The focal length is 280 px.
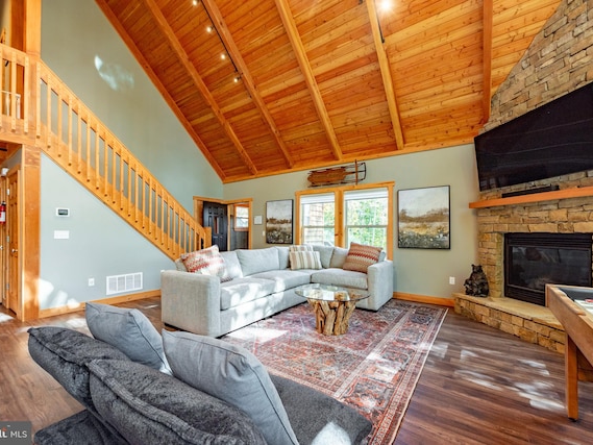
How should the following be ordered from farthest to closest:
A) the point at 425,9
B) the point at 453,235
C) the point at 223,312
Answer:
the point at 453,235, the point at 425,9, the point at 223,312

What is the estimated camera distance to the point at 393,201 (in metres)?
4.99

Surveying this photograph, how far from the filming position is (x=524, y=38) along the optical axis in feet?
11.3

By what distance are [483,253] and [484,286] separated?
0.48 meters

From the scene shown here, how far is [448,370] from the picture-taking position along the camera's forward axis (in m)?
2.35

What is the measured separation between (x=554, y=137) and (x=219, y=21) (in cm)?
483

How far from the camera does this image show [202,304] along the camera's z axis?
9.55ft

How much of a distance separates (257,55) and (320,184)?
262 cm

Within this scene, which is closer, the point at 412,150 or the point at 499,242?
the point at 499,242

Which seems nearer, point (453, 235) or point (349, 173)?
point (453, 235)

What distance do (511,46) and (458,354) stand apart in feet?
12.3

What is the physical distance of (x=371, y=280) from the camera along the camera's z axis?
3.92 meters

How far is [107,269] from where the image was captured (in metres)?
4.38

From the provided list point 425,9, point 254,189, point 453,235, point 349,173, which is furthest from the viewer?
point 254,189

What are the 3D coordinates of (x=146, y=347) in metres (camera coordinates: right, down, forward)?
(-0.60, 0.50, 1.10)

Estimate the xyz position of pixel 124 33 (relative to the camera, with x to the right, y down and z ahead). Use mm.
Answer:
(-3574, -3910, 5728)

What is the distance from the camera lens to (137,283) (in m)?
4.73

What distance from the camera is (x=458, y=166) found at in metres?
4.41

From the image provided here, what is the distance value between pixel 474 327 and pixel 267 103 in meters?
4.93

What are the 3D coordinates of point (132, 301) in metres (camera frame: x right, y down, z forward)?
(-2.72, 1.31, 4.57)

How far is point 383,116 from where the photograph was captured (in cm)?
475

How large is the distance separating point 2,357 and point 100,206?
95.4 inches
